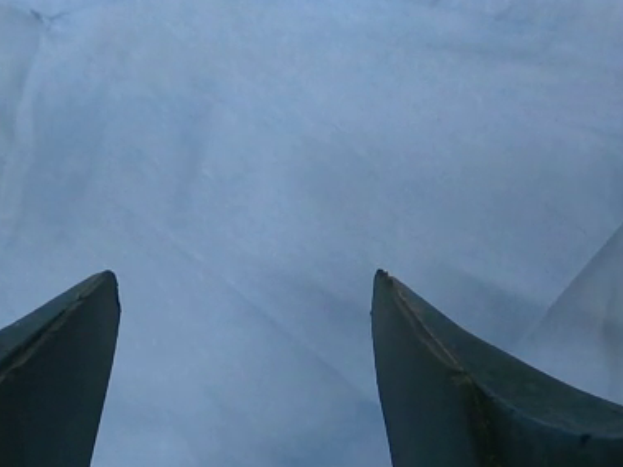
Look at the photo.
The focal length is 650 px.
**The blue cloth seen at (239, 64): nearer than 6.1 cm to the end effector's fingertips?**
No

